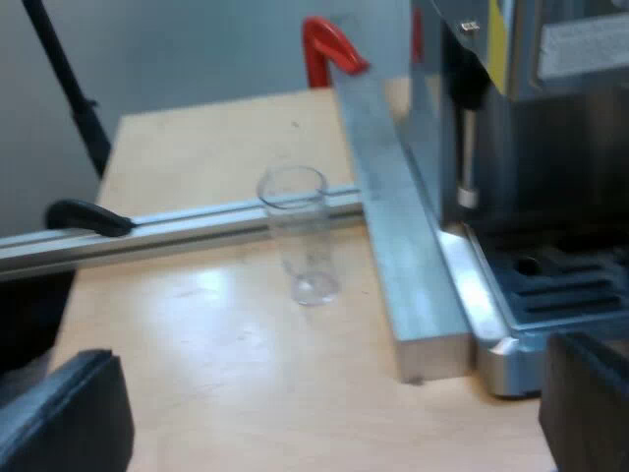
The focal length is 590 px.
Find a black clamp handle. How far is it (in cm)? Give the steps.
Location: (88, 216)
Edges: (46, 212), (136, 224)
Apparent size = √((136 − 46)² + (224 − 212)²) = 91 px
True size ≈ 8.8 cm
Distance from the camera = focal length × true size ÷ apparent size = 590 × 8.8 ÷ 91 = 57.1 cm
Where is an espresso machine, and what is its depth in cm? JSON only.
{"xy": [531, 118], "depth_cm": 43.0}
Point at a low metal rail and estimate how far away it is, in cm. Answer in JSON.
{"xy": [177, 231], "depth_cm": 56.5}
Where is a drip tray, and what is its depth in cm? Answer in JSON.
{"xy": [565, 285], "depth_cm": 42.5}
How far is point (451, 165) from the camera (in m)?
0.449
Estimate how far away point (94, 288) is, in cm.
56.1
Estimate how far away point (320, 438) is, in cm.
42.4
